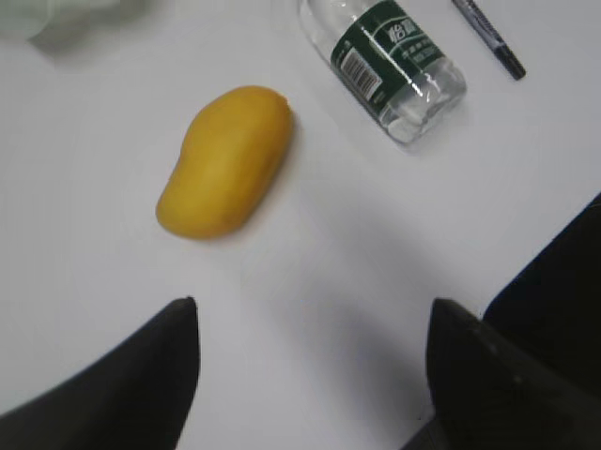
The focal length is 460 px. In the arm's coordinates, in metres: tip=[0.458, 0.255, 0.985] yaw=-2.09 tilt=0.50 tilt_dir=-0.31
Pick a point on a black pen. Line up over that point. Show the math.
Black pen: at (483, 28)
Spot straight below the gripper: (338, 287)
Error right in the picture: about 0.104 m
Error up in the picture: about 0.189 m
Picture right, in the arm's axes = (cos(yaw), sin(yaw)) = (cos(-2.09), sin(-2.09)) = (-0.496, -0.868)
Picture up, in the arm's axes = (-sin(yaw), cos(yaw)) = (0.868, -0.496)
Move = error right * picture right + error up * picture up = 0.104 * (-0.496, -0.868) + 0.189 * (0.868, -0.496) = (0.112, -0.184) m
Goal = tip + move = (0.458, 0.255) + (0.112, -0.184) = (0.570, 0.071) m
Length of the move = sqrt(0.112^2 + (-0.184)^2) = 0.215 m
Lined up before moving (within 0.02 m)? 0.215 >= 0.02, so no
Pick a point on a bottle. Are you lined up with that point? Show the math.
Bottle: at (392, 67)
Spot straight below the gripper: (338, 287)
Error right in the picture: about 0.035 m
Error up in the picture: about 0.140 m
Picture right, in the arm's axes = (cos(yaw), sin(yaw)) = (cos(-2.09), sin(-2.09)) = (-0.496, -0.868)
Picture up, in the arm's axes = (-sin(yaw), cos(yaw)) = (0.868, -0.496)
Move = error right * picture right + error up * picture up = 0.035 * (-0.496, -0.868) + 0.140 * (0.868, -0.496) = (0.104, -0.100) m
Goal = tip + move = (0.458, 0.255) + (0.104, -0.100) = (0.562, 0.155) m
Length of the move = sqrt(0.104^2 + (-0.100)^2) = 0.144 m
Lined up (within 0.02 m)? 0.144 >= 0.02, so no
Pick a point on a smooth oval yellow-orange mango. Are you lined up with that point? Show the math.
Smooth oval yellow-orange mango: at (237, 141)
Spot straight below the gripper: (338, 287)
Error right in the picture: about -0.063 m
Error up in the picture: about 0.094 m
Picture right, in the arm's axes = (cos(yaw), sin(yaw)) = (cos(-2.09), sin(-2.09)) = (-0.496, -0.868)
Picture up, in the arm's axes = (-sin(yaw), cos(yaw)) = (0.868, -0.496)
Move = error right * picture right + error up * picture up = -0.063 * (-0.496, -0.868) + 0.094 * (0.868, -0.496) = (0.113, 0.008) m
Goal = tip + move = (0.458, 0.255) + (0.113, 0.008) = (0.571, 0.263) m
Length of the move = sqrt(0.113^2 + 0.008^2) = 0.113 m
Lined up (within 0.02 m)? 0.113 >= 0.02, so no
